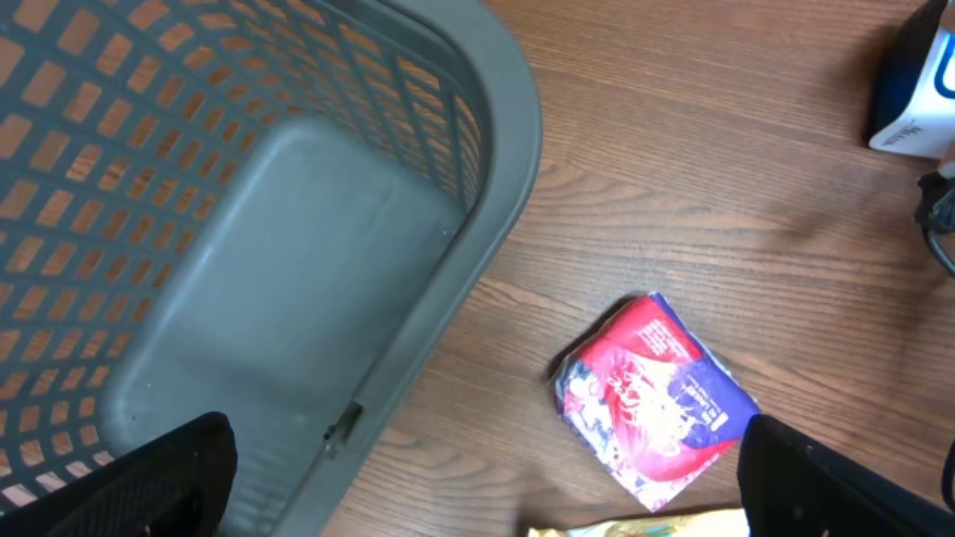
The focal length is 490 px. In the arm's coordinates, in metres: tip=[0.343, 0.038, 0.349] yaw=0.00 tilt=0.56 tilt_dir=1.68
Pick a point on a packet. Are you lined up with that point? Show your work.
Packet: pixel (651, 402)
Where the gripper would land: (502, 346)
Gap right in the picture: about 0.118 m
Gap up in the picture: about -0.038 m
Picture right, in the arm's axes = (cos(yaw), sin(yaw)) = (cos(0.00), sin(0.00)) = (1.000, 0.000)
Picture up, in the arm's axes = (-sin(yaw), cos(yaw)) = (0.000, 1.000)
Move = gap right * picture right + gap up * picture up = 0.118 * (1.000, 0.000) + (-0.038) * (0.000, 1.000) = (0.118, -0.038) m
Target = tip + move = (0.343, 0.038) + (0.118, -0.038) = (0.461, 0.000) m
Length of the move = sqrt(0.118^2 + (-0.038)^2) = 0.124 m
Lined up (within 0.02 m)? 0.124 >= 0.02, so no
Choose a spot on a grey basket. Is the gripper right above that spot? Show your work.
Grey basket: pixel (246, 258)
Where the gripper would land: (502, 346)
Gap right in the picture: about -0.241 m
Gap up in the picture: about 0.079 m
Picture right, in the arm's axes = (cos(yaw), sin(yaw)) = (cos(0.00), sin(0.00)) = (1.000, 0.000)
Picture up, in the arm's axes = (-sin(yaw), cos(yaw)) = (0.000, 1.000)
Move = gap right * picture right + gap up * picture up = -0.241 * (1.000, 0.000) + 0.079 * (0.000, 1.000) = (-0.241, 0.079) m
Target = tip + move = (0.343, 0.038) + (-0.241, 0.079) = (0.102, 0.117) m
Length of the move = sqrt((-0.241)^2 + 0.079^2) = 0.254 m
Lined up (within 0.02 m)? 0.254 >= 0.02, so no
